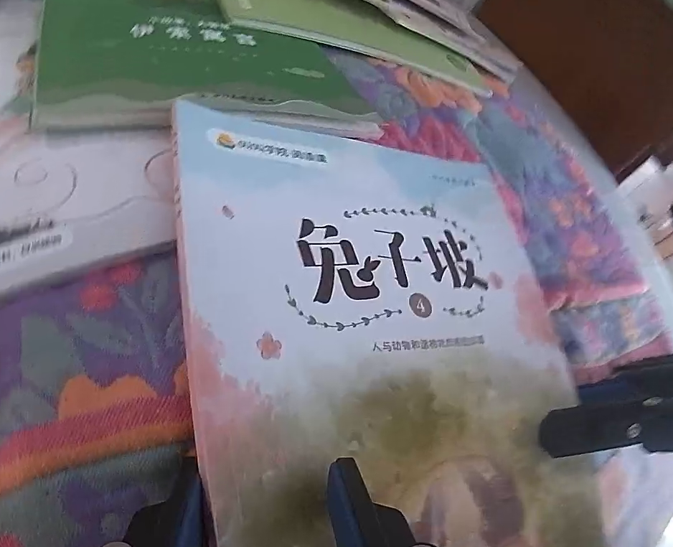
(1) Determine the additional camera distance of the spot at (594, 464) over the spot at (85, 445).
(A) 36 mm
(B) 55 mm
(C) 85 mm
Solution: C
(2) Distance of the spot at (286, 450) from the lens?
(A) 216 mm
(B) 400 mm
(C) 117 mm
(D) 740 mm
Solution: C
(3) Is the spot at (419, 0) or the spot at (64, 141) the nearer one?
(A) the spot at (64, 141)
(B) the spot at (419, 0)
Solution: A
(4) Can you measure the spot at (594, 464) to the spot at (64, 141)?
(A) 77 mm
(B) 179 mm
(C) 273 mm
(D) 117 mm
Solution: C
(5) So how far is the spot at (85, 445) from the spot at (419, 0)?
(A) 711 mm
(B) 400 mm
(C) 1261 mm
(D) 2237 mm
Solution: B
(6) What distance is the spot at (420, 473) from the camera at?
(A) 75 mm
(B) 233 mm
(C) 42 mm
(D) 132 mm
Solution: D
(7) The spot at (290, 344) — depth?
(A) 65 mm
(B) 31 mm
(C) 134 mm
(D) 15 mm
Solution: C
